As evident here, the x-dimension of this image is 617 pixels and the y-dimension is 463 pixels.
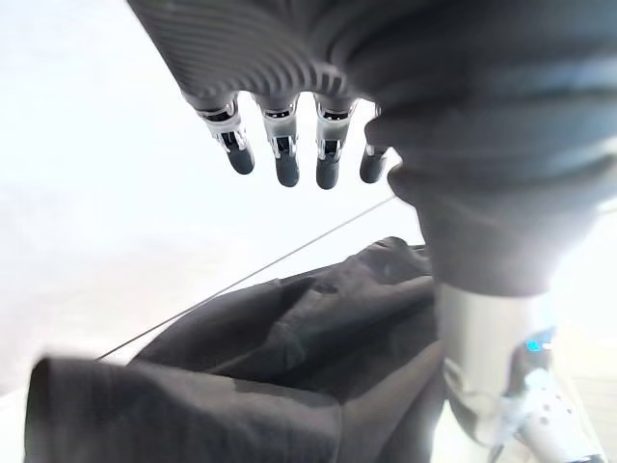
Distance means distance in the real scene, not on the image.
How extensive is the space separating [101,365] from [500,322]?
19.3 cm

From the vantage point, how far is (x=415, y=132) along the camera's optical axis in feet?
0.219

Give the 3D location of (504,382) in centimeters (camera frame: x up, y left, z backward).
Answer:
(-4.8, -6.9, -11.0)

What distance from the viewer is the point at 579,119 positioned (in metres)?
0.053

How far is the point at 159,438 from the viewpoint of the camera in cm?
16.5

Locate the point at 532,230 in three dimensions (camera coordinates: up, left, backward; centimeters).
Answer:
(0.4, -5.0, -6.9)

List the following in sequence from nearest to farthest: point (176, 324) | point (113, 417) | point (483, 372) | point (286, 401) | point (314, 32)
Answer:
point (314, 32) < point (483, 372) < point (113, 417) < point (286, 401) < point (176, 324)

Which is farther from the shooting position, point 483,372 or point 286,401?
point 286,401

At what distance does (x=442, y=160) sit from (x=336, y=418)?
0.762 feet

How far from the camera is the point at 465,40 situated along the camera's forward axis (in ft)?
0.166

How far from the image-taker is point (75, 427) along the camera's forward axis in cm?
15.5

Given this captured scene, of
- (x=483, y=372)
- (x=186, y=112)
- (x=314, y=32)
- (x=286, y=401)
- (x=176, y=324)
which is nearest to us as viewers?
(x=314, y=32)

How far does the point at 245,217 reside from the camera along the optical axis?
675mm

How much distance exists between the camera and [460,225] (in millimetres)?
76

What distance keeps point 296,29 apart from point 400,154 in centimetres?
3.7

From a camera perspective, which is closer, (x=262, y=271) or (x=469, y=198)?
(x=469, y=198)

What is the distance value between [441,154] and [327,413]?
0.745 feet

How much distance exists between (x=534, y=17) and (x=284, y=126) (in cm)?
14.5

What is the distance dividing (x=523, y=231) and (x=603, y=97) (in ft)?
0.098

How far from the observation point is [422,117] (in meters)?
0.064

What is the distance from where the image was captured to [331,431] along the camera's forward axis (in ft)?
0.743

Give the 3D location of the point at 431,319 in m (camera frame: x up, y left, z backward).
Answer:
(-0.068, -0.113, -0.293)

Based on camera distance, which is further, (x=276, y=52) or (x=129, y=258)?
(x=129, y=258)
